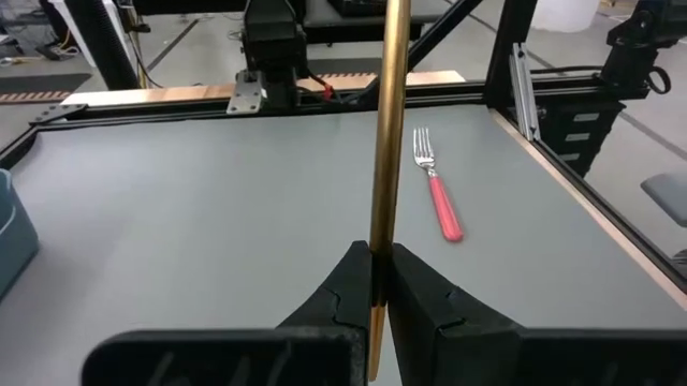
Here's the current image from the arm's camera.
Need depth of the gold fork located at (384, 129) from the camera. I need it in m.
approx. 0.089 m
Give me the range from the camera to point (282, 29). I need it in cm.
approx. 46.8 cm
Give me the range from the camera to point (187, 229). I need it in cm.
approx. 36.4 cm
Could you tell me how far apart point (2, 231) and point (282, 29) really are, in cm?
approx. 37.3 cm
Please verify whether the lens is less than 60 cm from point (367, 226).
yes
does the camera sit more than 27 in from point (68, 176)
no
